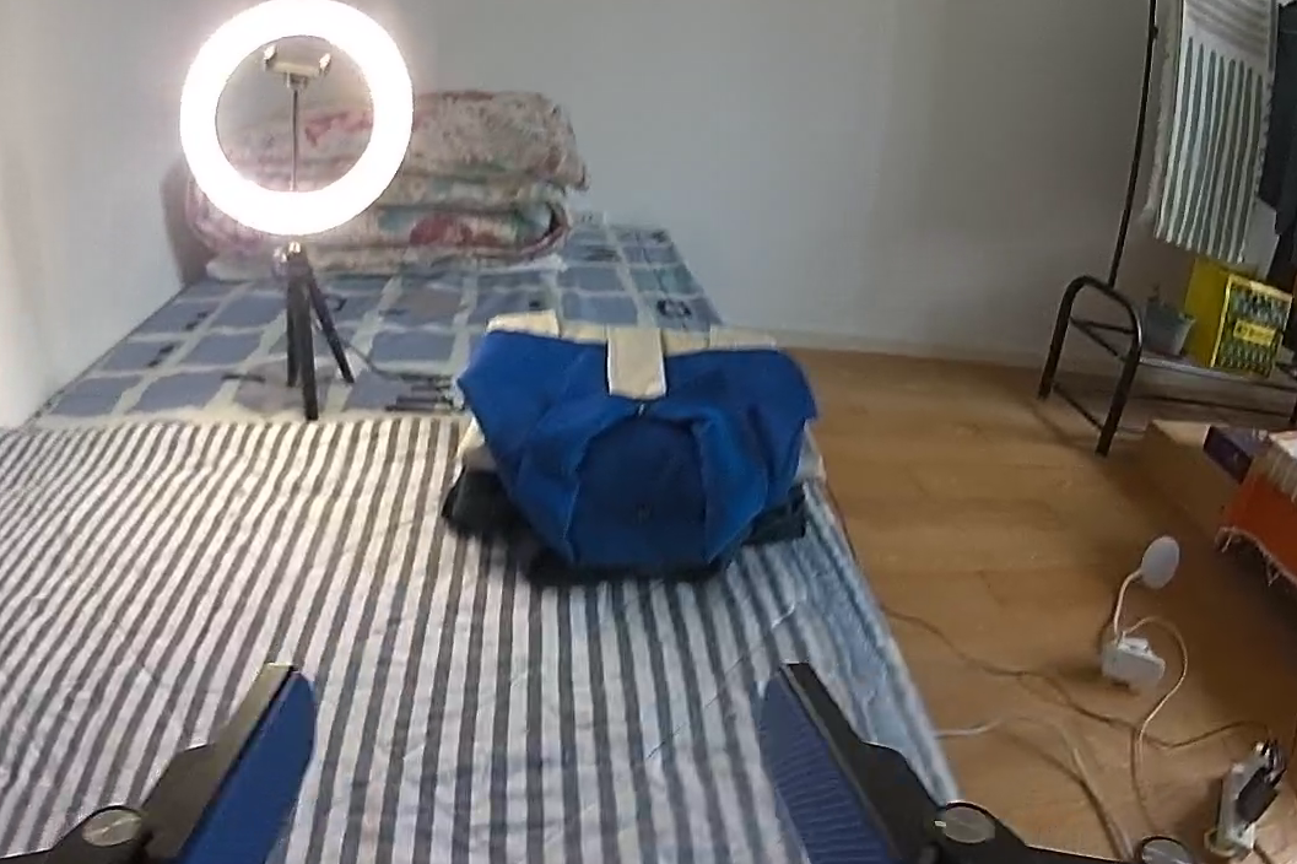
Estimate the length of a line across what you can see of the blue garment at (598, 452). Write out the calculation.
Real size ~ 24.7 cm
Edge pixels: (488, 445), (796, 466)
Size in the image = sqrt((796 - 488)**2 + (466 - 445)**2) = 309 px
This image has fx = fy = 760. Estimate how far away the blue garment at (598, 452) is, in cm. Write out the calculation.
Distance from the camera = focal length * real size / size in the image = 760 * 24.7 / 309 = 60.8 cm
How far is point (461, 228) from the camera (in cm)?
133.2
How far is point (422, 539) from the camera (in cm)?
64.0
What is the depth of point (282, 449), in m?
0.769
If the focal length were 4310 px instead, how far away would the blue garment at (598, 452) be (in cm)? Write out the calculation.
Distance from the camera = focal length * real size / size in the image = 4310 * 24.7 / 309 = 344.5 cm
